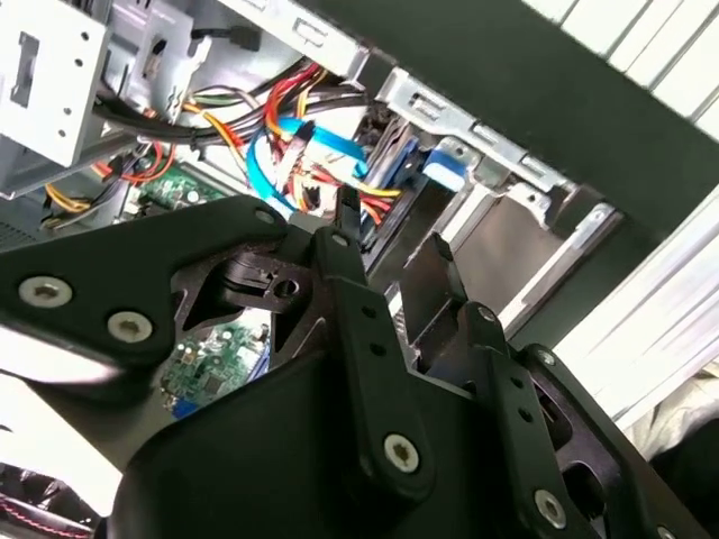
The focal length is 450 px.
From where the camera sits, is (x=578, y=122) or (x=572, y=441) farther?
(x=578, y=122)

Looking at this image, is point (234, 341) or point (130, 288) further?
point (234, 341)

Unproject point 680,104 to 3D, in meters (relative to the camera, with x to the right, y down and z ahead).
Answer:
(0.222, -0.112, 0.303)

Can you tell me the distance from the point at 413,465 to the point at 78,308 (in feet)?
0.18

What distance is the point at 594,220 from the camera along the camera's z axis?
0.17 metres

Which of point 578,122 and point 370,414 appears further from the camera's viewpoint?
point 578,122

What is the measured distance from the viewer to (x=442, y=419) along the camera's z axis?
0.276 feet

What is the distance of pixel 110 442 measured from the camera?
0.06m

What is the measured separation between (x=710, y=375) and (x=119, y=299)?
2.609 ft

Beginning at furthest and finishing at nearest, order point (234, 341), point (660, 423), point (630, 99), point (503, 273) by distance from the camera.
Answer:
point (660, 423), point (234, 341), point (503, 273), point (630, 99)

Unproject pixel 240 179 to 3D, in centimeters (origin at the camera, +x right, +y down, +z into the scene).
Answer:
(-9.0, -6.8, 34.3)

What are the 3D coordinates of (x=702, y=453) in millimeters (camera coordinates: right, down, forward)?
(510, 275, 651)

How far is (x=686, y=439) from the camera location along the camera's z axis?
67.5cm

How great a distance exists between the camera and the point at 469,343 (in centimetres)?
11.0

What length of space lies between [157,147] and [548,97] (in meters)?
0.26

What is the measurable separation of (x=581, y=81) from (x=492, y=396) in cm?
11.3

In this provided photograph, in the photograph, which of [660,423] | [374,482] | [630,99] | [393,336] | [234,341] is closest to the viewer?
[374,482]

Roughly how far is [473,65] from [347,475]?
0.13 meters

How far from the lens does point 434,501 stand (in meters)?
0.07

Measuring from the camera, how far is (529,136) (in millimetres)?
153

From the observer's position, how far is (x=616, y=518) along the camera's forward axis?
0.08 m

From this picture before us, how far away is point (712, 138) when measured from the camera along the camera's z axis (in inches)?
5.89

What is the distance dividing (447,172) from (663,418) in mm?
696
